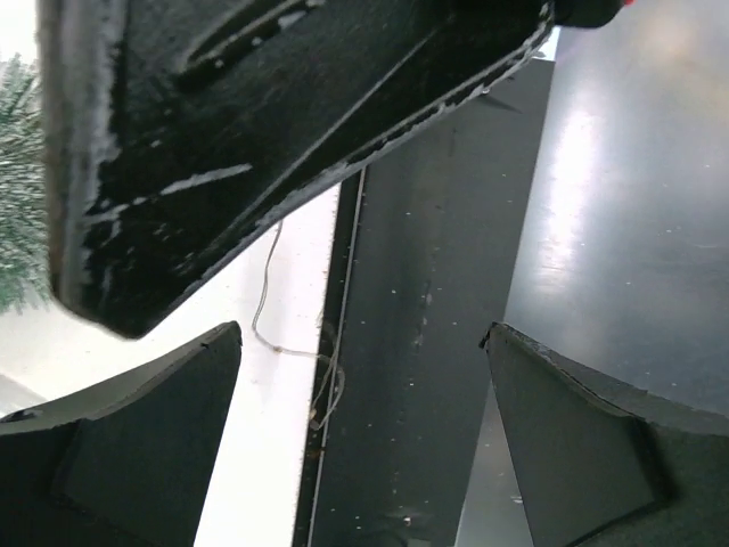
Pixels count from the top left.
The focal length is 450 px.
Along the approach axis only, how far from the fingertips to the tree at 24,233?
~0.062 meters

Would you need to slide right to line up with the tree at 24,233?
no

